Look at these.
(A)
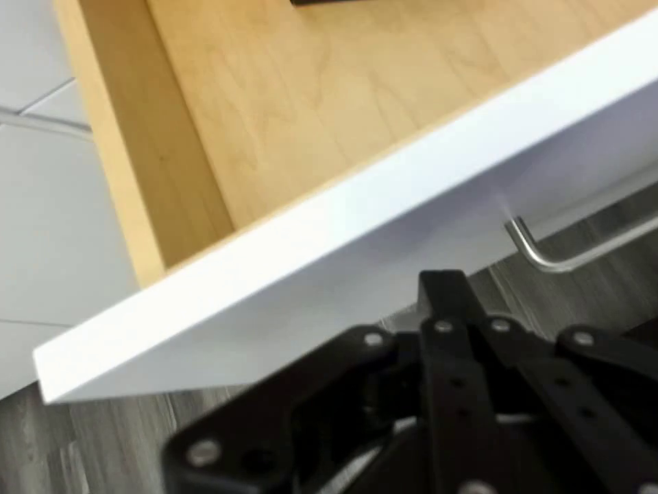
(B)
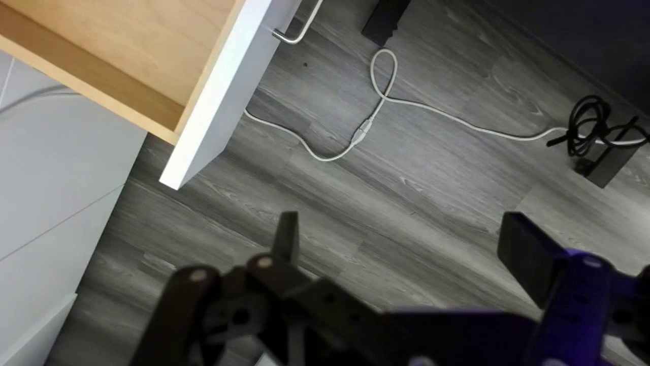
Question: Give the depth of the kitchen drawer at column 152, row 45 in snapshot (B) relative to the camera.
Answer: 412 mm, roughly.

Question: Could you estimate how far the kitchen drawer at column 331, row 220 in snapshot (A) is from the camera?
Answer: The camera is 152 mm from the kitchen drawer at column 331, row 220 in snapshot (A).

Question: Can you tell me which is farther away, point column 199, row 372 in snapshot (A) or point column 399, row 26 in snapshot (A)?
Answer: The more distant is point column 399, row 26 in snapshot (A).

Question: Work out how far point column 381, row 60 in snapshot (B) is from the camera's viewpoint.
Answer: Somewhere near 1070 mm.

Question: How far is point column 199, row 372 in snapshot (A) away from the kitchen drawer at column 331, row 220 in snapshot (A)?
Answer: My estimate is 108 mm.

